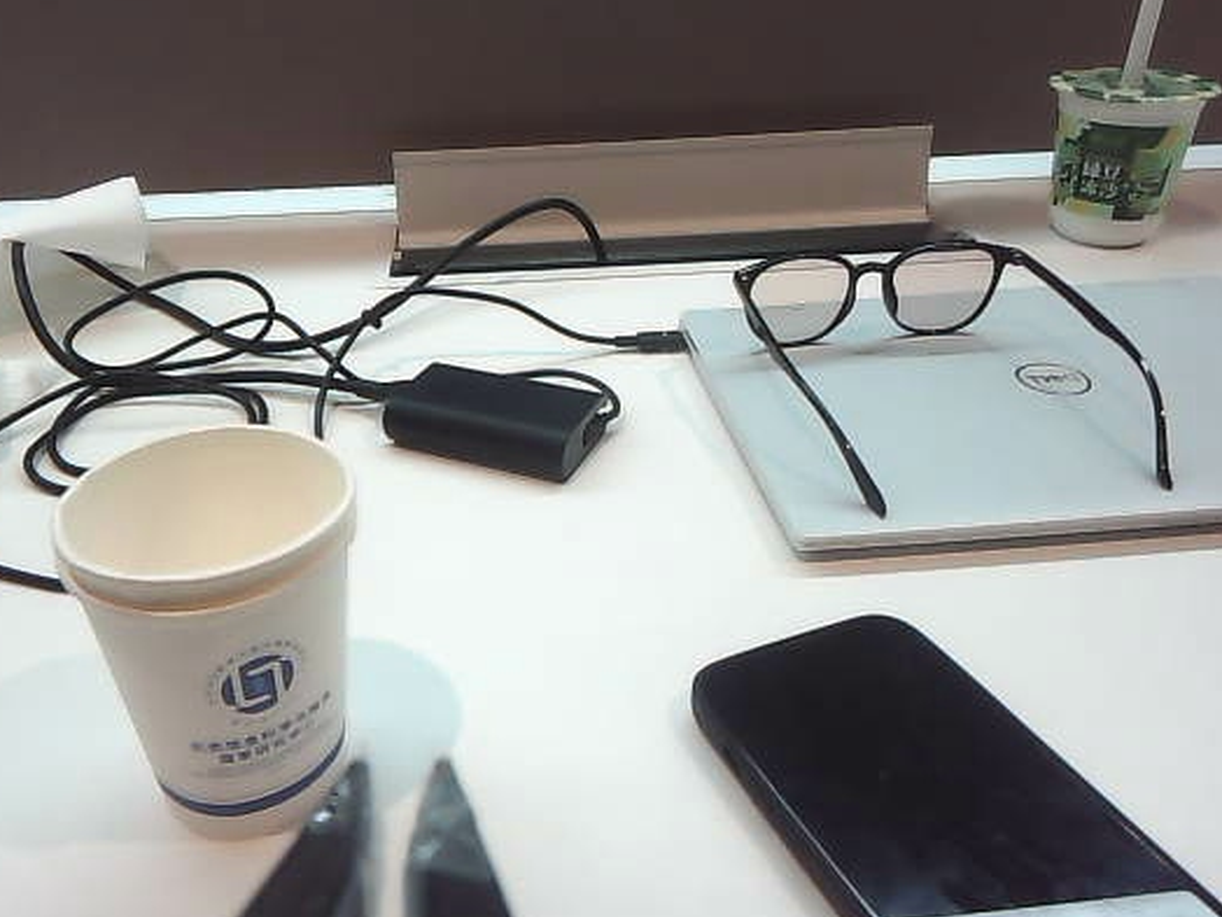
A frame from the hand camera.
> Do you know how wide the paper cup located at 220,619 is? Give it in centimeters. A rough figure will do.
6cm
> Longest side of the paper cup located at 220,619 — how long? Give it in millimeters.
109mm
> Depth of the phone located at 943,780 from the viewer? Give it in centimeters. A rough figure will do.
29cm
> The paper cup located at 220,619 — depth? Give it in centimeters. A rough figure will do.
25cm
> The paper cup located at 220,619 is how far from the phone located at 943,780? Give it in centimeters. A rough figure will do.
20cm
